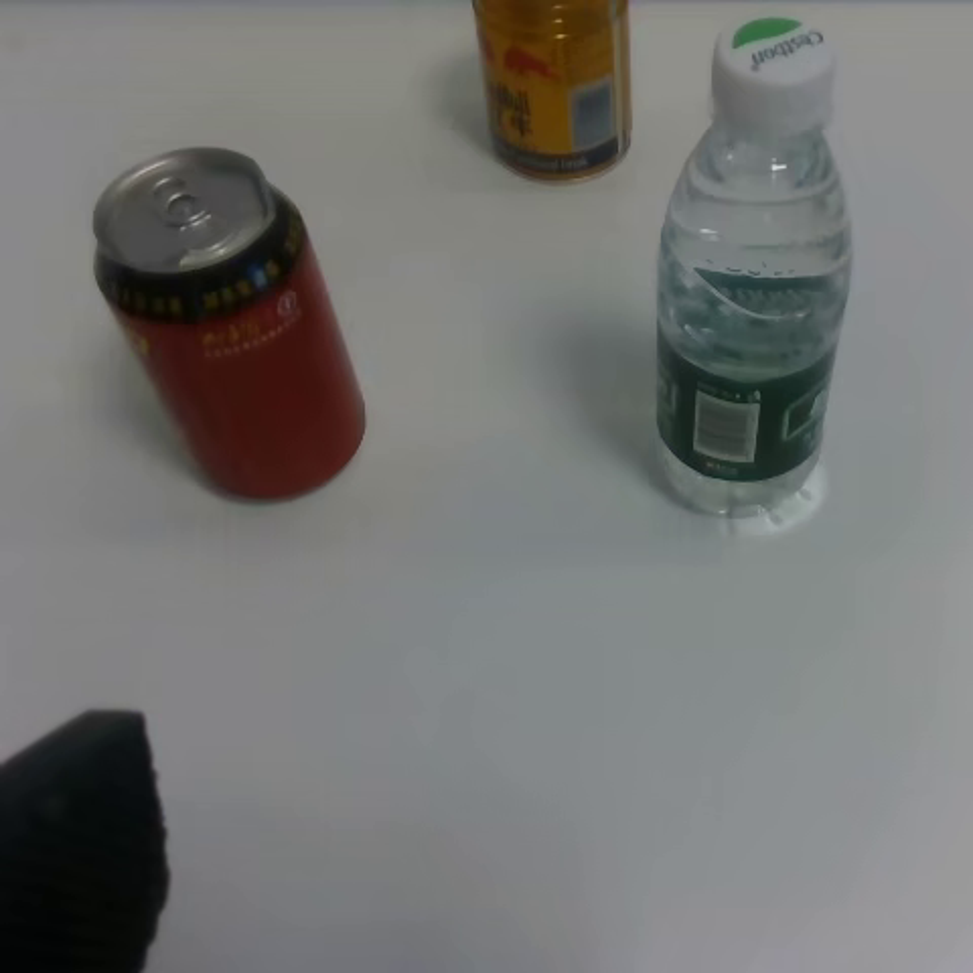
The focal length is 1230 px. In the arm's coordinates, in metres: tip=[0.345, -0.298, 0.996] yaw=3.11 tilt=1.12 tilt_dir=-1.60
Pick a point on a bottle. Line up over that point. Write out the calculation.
Bottle: pixel (751, 303)
Spot straight below the gripper: below the image
Gap right in the image: about 0.032 m
Gap up in the image: about 0.218 m
Image right, in the arm's axes = (cos(yaw), sin(yaw)) = (cos(3.11), sin(3.11)) = (-1.000, 0.032)
Image up, in the arm's axes = (-sin(yaw), cos(yaw)) = (-0.032, -1.000)
Move = gap right * image right + gap up * image up = 0.032 * (-1.000, 0.032) + 0.218 * (-0.032, -1.000) = (-0.039, -0.217) m
Goal = tip + move = (0.345, -0.298) + (-0.039, -0.217) = (0.306, -0.515) m
Length of the move = sqrt((-0.039)^2 + (-0.217)^2) = 0.220 m
Lined up before the move (within 0.02 m)? 0.220 >= 0.02, so no
